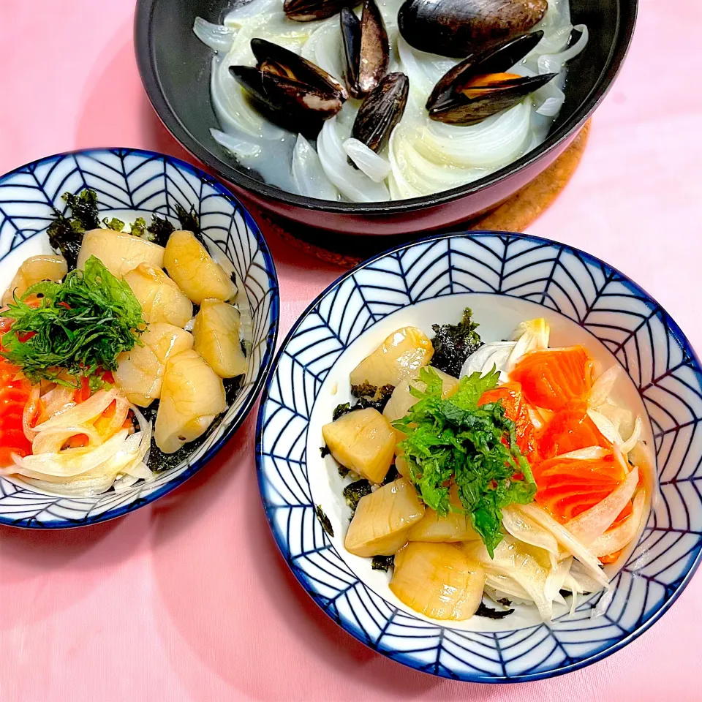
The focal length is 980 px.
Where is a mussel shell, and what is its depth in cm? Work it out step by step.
Location: (486, 101)
Edge pixels: (432, 118), (556, 74)
Apparent size = √((556 - 432)² + (118 - 74)²) = 132 px
Real size ≈ 6.5 cm
Distance = focal length · real size / apparent size = 980 · 6.5 / 132 = 48.3 cm
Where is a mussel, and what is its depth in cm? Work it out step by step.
Location: (485, 84)
Edge pixels: (429, 116), (542, 36)
Apparent size = √((542 - 429)² + (116 - 36)²) = 138 px
Real size ≈ 6.9 cm
Distance = focal length · real size / apparent size = 980 · 6.9 / 138 = 49.0 cm
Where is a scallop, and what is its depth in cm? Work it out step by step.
Location: (187, 401)
Edge pixels: (172, 453), (200, 355)
Apparent size = √((200 - 172)² + (453 - 355)²) = 102 px
Real size ≈ 4.6 cm
Distance = focal length · real size / apparent size = 980 · 4.6 / 102 = 44.2 cm
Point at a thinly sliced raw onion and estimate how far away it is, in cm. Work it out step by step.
Location: (68, 460)
Edge pixels: (5, 473), (126, 438)
Apparent size = √((126 - 5)² + (473 - 438)²) = 126 px
Real size ≈ 5.6 cm
Distance = focal length · real size / apparent size = 980 · 5.6 / 126 = 43.6 cm
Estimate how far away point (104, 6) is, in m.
0.60
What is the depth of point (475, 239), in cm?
43.4
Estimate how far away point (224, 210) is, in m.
0.47
